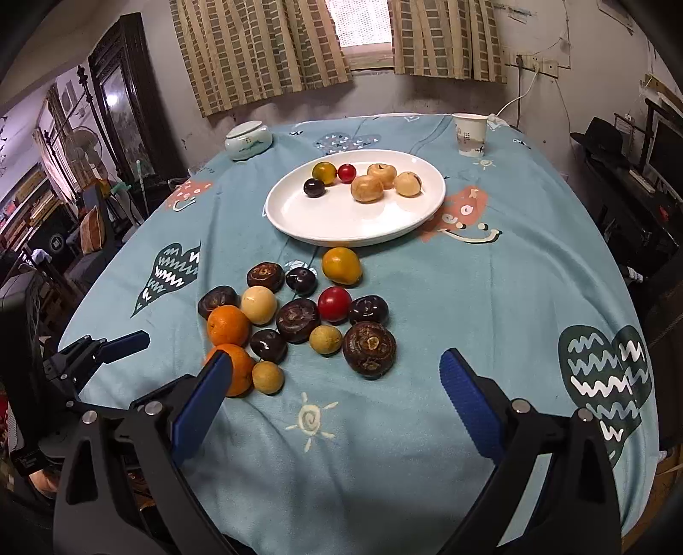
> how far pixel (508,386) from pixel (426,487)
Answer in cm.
10.0 centimeters
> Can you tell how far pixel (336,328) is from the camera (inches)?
8.8 inches
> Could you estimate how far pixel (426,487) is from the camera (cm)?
12.9 centimeters
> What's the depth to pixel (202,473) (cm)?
15.1 centimeters
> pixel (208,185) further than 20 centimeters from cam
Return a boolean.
true
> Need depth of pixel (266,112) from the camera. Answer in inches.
45.2 inches
